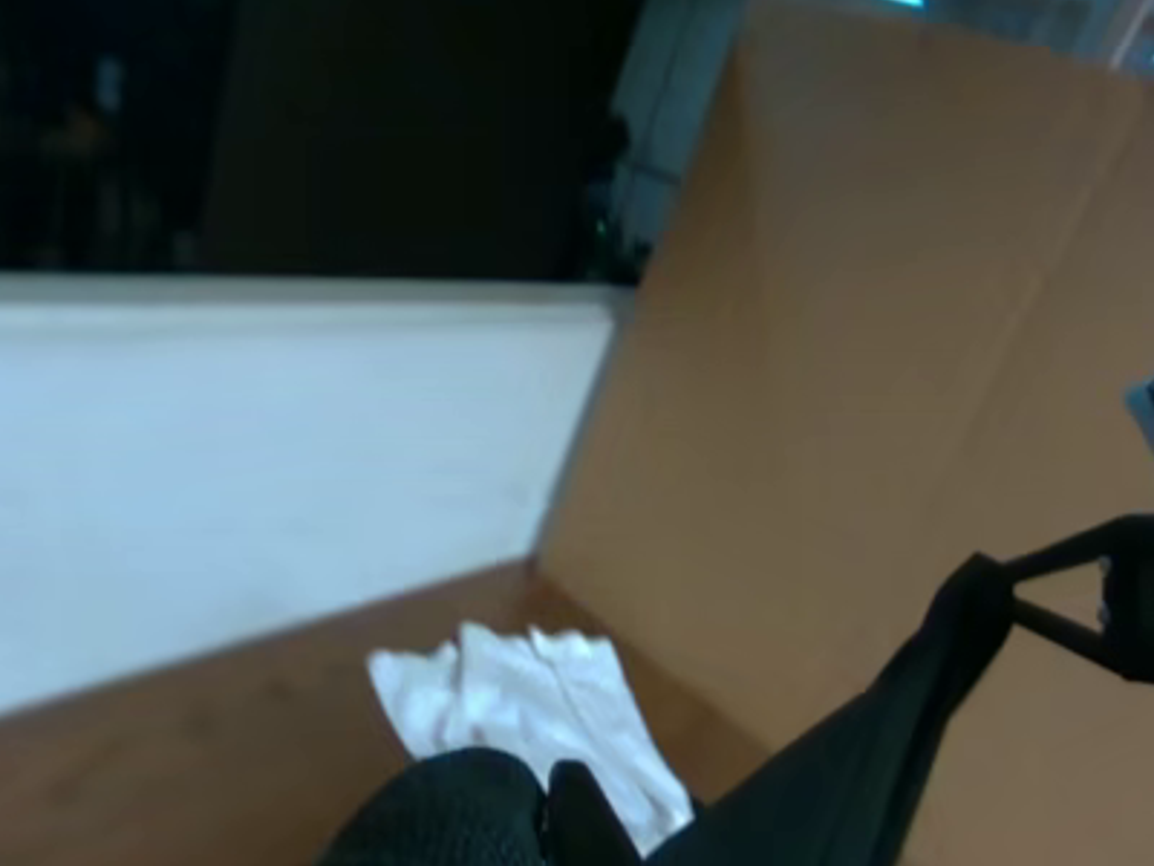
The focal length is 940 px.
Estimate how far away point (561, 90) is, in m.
1.106
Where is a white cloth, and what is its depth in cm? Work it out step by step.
Pixel: (526, 694)
Opposite edges: (400, 652), (669, 766)
Size in pixels = sqrt((669 - 400)^2 + (766 - 652)^2) = 292 px
Physical size ≈ 31.4 cm
Depth = focal length * physical size / size in pixels = 940 * 31.4 / 292 = 101.1 cm
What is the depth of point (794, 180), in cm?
100.2
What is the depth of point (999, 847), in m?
0.939
